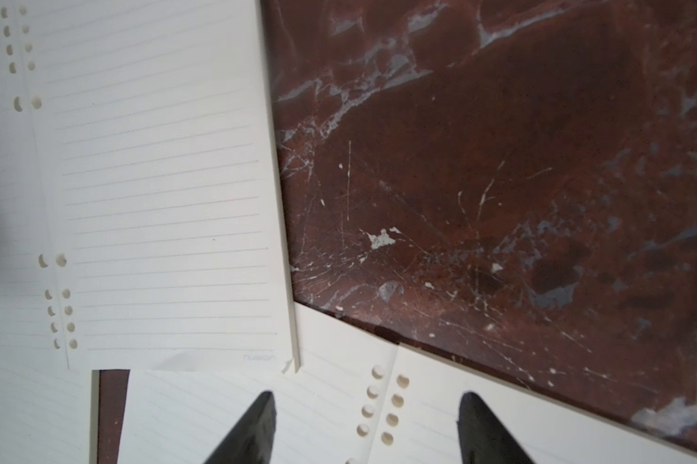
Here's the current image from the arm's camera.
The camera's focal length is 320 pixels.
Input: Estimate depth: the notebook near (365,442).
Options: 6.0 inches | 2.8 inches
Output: 6.0 inches
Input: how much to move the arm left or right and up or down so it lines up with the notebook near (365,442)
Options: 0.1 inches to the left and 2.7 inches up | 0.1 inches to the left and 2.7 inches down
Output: 0.1 inches to the left and 2.7 inches down
